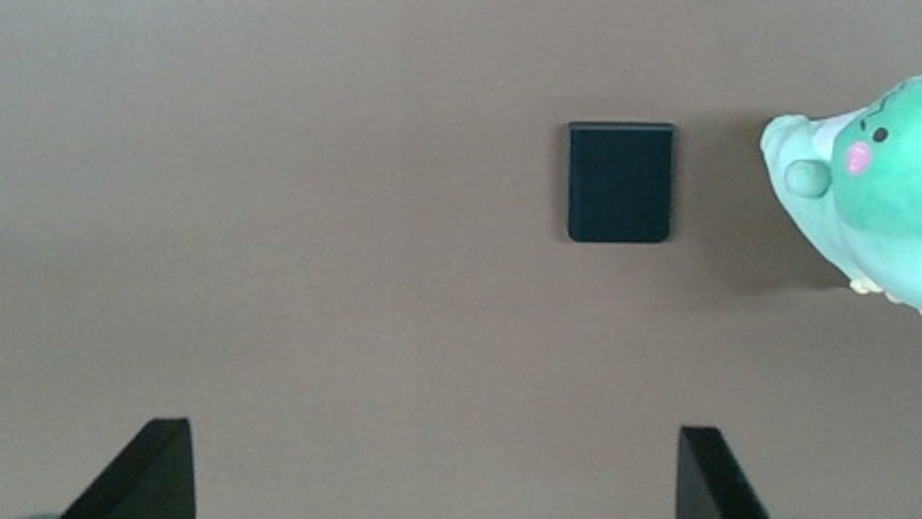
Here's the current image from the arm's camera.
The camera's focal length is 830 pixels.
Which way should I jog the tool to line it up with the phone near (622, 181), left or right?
Right.

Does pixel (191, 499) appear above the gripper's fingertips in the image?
No.

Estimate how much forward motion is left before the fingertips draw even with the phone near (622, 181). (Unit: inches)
16.2 in.

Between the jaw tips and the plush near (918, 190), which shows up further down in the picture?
The jaw tips.

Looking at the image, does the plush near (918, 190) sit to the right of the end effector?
Yes.

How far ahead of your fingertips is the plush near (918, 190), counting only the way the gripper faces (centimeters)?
23.9 cm.

